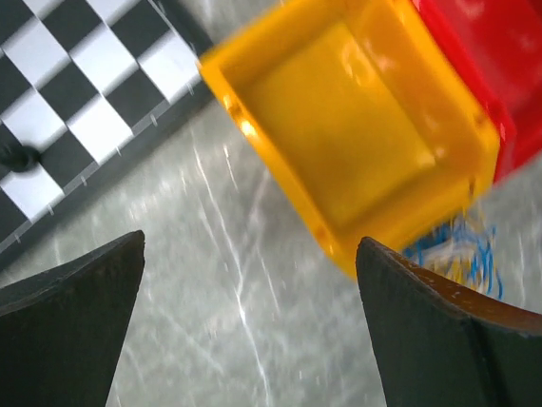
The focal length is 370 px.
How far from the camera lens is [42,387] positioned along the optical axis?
8.2cm

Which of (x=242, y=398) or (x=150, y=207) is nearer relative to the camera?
(x=150, y=207)

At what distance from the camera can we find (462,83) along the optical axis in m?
0.214

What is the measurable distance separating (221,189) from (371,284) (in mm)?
192

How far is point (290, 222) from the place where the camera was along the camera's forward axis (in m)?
0.303

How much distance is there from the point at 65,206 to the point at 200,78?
143 mm

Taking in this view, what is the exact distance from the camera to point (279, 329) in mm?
314

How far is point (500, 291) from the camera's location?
309mm

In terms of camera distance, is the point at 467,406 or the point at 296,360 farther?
the point at 296,360

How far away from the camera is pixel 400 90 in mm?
271

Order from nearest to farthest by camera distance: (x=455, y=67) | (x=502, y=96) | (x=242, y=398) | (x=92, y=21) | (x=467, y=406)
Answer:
(x=467, y=406)
(x=455, y=67)
(x=92, y=21)
(x=502, y=96)
(x=242, y=398)

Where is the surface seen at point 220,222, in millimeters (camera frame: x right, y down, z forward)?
(-41, 15, 303)

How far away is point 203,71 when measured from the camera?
21.3 centimetres

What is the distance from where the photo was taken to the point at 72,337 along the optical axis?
0.094m

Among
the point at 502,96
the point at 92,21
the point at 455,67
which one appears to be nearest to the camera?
the point at 455,67

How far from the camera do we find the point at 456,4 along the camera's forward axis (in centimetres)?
27.9

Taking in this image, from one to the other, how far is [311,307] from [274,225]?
76 millimetres

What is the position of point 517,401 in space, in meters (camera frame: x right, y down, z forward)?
(0.039, 0.031, 0.059)

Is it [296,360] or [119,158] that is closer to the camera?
[119,158]

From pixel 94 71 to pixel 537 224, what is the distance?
14.38 inches

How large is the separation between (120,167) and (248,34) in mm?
141

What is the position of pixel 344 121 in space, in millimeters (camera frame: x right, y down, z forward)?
(57, -64, 291)

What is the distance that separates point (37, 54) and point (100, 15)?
0.181ft
